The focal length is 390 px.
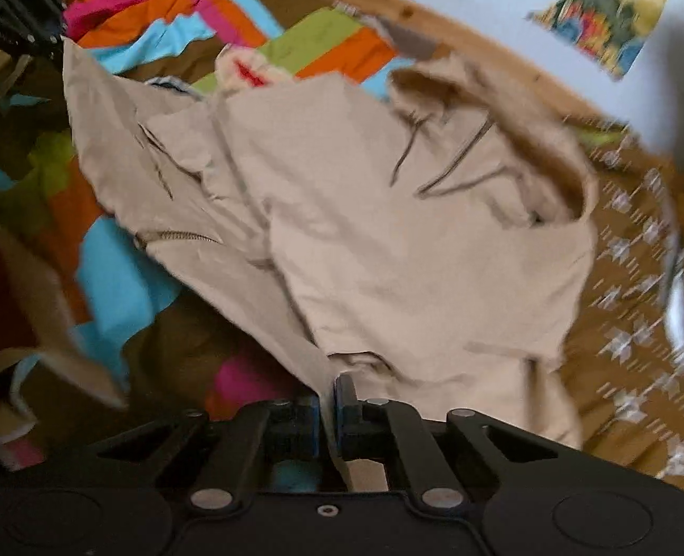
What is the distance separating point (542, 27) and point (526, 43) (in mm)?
53

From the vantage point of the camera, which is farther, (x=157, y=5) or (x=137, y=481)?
(x=157, y=5)

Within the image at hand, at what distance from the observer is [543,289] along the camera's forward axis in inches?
15.49

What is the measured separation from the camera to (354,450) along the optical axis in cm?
9.4

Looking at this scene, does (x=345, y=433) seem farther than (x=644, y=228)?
No

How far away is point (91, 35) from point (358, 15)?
517 mm

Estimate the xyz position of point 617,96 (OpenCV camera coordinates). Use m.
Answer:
(0.557, -0.370, 0.593)

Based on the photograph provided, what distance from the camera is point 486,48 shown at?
0.62 metres

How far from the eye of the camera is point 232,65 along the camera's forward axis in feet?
1.75

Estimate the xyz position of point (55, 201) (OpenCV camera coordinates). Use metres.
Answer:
(-0.248, -0.070, 0.274)

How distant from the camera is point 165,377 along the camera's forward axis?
22.8 centimetres

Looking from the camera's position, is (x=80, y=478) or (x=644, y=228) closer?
(x=80, y=478)

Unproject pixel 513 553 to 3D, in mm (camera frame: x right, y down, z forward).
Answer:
(24, 37, 41)

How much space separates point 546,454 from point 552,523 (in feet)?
0.07

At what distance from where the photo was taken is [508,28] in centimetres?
62.7

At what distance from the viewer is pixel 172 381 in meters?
0.23

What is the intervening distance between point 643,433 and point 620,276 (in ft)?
0.78

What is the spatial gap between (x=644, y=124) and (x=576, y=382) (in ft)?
2.10

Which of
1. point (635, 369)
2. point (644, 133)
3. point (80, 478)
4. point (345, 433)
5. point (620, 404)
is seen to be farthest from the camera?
point (644, 133)

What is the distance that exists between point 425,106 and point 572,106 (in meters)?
0.35

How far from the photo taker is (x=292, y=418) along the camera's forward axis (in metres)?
0.10

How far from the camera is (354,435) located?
0.305 ft

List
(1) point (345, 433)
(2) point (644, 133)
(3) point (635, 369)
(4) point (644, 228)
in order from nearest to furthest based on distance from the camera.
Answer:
(1) point (345, 433)
(3) point (635, 369)
(4) point (644, 228)
(2) point (644, 133)
